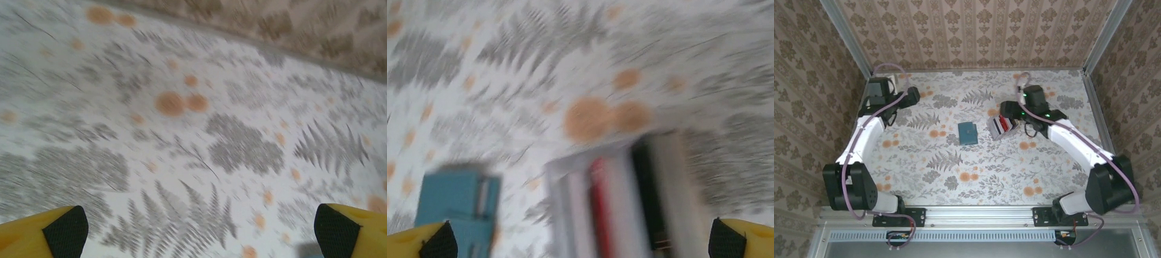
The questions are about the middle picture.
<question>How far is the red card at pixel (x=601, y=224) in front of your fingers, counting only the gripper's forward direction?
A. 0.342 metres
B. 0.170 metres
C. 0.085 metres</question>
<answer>C</answer>
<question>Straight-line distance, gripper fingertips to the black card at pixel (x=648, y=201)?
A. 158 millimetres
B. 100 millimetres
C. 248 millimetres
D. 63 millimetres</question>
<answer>B</answer>
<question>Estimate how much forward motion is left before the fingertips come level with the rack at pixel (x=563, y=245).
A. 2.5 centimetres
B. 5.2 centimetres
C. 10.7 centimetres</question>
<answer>C</answer>
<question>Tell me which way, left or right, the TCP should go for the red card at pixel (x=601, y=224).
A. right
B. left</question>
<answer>A</answer>
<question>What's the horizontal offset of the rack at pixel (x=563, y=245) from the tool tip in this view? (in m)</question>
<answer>Left 0.014 metres</answer>
